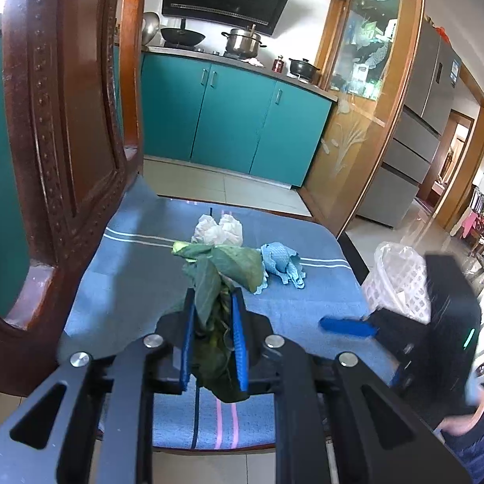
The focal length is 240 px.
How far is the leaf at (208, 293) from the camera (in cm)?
11.0
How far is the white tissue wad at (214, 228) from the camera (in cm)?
33.7
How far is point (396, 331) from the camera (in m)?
0.15
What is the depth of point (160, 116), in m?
1.38
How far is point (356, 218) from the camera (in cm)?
169.3
